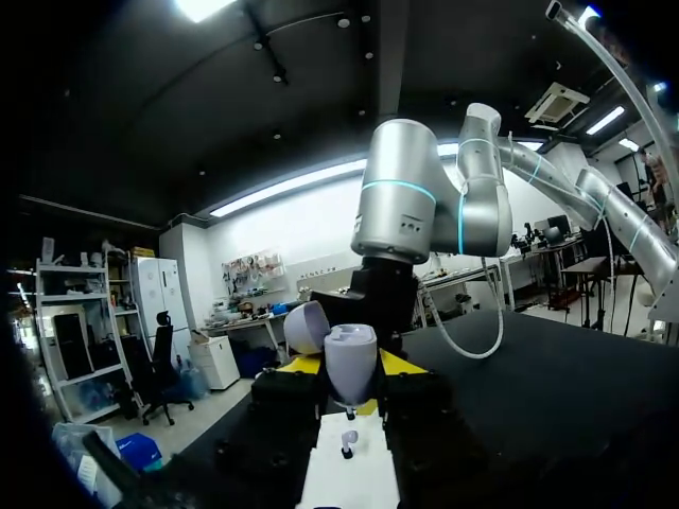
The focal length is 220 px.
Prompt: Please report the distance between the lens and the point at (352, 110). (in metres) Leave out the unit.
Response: 2.638

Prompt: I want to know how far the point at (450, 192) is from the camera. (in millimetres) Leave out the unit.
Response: 273

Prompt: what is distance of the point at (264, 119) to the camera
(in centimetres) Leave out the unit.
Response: 235.6

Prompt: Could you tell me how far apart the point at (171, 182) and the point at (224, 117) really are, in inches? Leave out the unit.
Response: 67.0

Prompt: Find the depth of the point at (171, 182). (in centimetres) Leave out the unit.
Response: 268.3

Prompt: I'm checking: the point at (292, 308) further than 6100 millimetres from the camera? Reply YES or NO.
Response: NO

